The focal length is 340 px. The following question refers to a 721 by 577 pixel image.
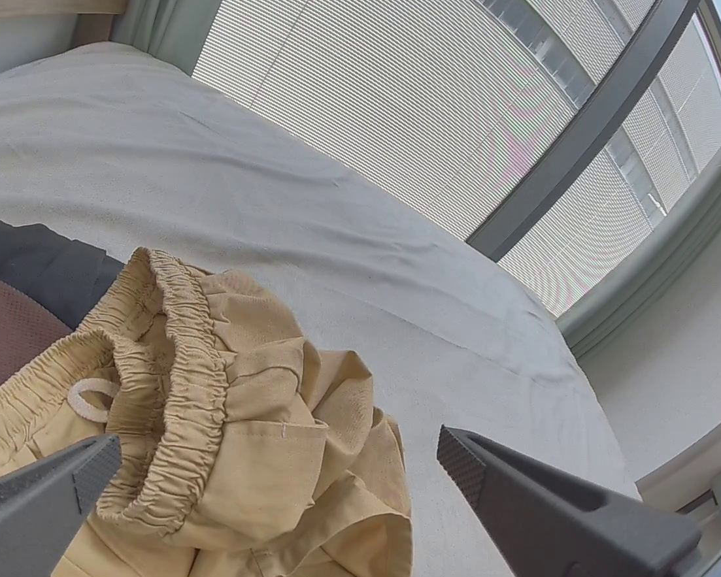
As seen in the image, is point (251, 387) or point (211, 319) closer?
point (251, 387)

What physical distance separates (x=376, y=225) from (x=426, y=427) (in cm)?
50.4

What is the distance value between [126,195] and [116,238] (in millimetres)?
84

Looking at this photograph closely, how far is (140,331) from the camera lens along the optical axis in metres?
0.20

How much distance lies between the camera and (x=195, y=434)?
13.6cm

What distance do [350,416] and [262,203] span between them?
391mm

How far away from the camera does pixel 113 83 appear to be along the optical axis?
0.48 meters

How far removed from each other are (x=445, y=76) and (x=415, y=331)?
96.2cm

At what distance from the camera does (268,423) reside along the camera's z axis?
15.9 centimetres

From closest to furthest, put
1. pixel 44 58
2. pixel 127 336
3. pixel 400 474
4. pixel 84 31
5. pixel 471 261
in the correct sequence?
pixel 127 336 → pixel 400 474 → pixel 44 58 → pixel 84 31 → pixel 471 261

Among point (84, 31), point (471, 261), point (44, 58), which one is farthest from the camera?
point (471, 261)

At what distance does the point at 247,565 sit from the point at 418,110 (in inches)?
50.65

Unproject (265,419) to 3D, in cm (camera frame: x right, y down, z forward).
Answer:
(-4.5, 6.6, 15.9)

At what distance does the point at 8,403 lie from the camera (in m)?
0.10

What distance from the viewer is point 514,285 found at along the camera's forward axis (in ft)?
4.57

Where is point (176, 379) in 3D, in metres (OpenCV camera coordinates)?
(-0.085, 0.045, 0.142)

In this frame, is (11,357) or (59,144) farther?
(59,144)

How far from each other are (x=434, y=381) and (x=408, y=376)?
0.194ft

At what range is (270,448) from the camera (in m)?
0.15

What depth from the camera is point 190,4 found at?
2.147 ft

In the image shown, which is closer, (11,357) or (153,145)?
(11,357)

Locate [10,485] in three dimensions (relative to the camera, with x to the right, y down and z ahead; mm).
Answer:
(-66, 42, 39)

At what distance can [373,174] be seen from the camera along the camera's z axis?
127.1 centimetres
